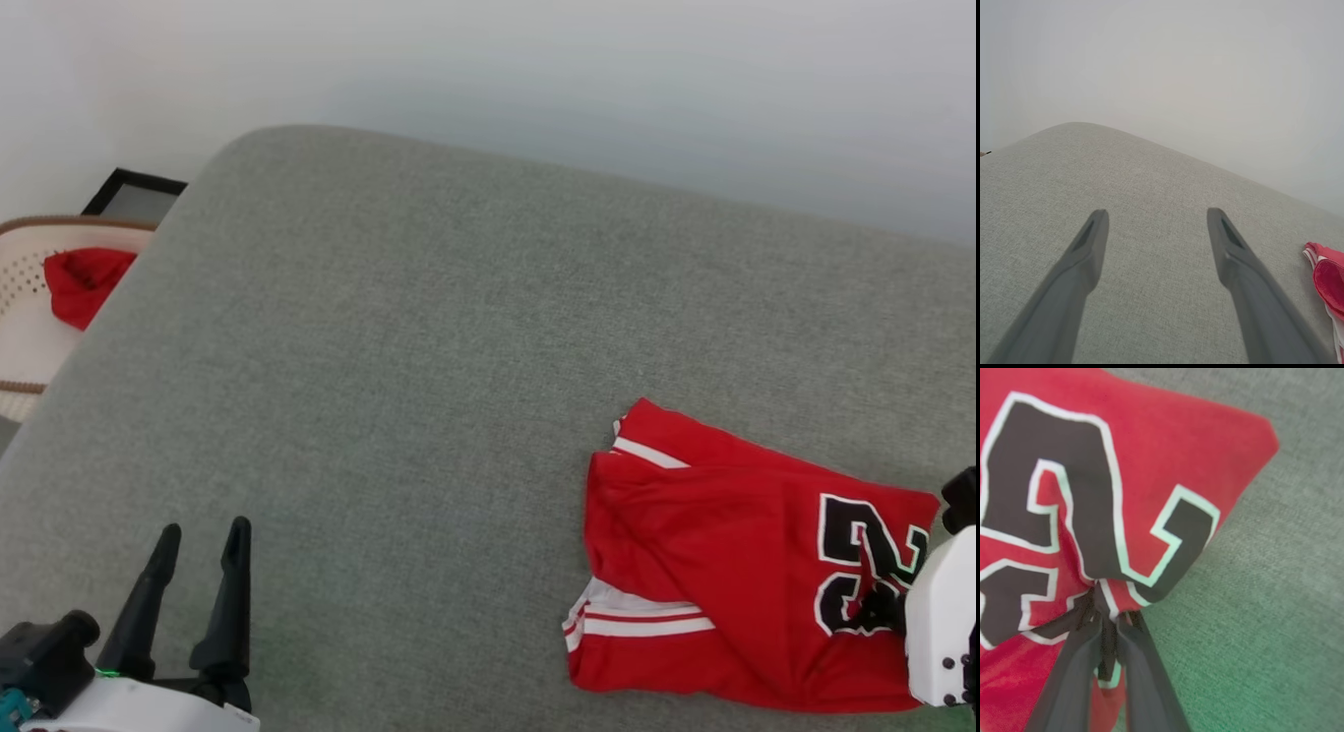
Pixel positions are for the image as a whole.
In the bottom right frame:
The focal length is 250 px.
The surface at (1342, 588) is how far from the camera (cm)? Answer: 9.6 cm
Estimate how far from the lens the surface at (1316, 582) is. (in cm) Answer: 9.6 cm
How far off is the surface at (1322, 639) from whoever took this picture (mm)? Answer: 95 mm
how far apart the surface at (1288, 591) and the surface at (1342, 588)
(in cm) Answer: 1.7 cm
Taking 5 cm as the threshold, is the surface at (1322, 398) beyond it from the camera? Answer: yes
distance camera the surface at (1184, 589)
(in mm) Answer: 96 mm
